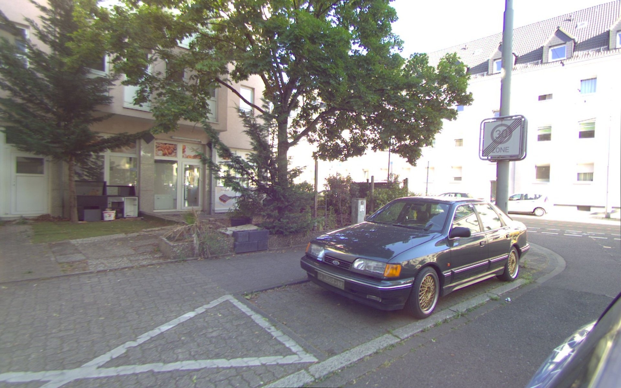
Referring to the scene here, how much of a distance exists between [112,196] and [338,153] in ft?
28.2

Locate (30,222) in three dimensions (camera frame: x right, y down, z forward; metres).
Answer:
(-8.45, 0.94, 9.85)

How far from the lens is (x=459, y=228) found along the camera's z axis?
4355mm

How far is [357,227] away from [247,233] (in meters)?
2.70

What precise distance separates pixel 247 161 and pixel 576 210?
27099 mm

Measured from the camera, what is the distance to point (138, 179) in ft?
42.7

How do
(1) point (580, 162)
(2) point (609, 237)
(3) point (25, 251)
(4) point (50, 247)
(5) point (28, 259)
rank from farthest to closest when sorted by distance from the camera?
(1) point (580, 162), (2) point (609, 237), (4) point (50, 247), (3) point (25, 251), (5) point (28, 259)

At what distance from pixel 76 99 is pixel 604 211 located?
30.6 metres

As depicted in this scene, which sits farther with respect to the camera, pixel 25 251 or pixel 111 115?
pixel 111 115

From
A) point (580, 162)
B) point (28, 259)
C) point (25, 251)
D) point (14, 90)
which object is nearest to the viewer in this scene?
point (28, 259)

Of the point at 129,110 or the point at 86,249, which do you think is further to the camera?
the point at 129,110

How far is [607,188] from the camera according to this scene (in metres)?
22.2

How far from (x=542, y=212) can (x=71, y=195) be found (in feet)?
86.3

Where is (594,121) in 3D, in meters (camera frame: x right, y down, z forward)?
(20.76, -4.77, 23.13)

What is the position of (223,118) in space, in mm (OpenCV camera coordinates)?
(-3699, -3069, 14235)

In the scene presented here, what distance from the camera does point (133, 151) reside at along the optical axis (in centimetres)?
1291

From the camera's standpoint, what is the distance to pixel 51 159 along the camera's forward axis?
1102 cm

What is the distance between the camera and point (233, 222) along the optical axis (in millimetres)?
7708

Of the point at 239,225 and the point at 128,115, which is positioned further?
the point at 128,115

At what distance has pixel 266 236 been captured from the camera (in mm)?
6803

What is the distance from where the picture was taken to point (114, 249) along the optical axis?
20.6 ft

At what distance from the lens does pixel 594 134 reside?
23010mm

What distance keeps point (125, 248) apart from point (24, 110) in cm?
700
